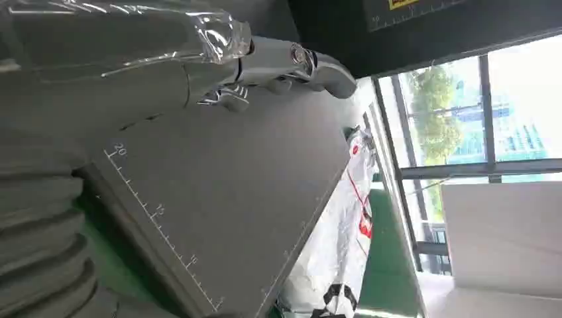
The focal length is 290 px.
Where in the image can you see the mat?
(218, 212)

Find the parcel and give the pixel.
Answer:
(344, 245)

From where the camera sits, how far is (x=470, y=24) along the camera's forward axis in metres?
0.291

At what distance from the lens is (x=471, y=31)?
0.293 m

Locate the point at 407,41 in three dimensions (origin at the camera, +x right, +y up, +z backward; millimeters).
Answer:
(141, 138, -325)

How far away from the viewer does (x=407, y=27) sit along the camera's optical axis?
1.045ft

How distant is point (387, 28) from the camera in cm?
32.9

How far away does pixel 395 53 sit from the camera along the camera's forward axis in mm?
338

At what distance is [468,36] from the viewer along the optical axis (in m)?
0.297

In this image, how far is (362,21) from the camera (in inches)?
13.29

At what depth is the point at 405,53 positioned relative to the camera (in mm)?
333
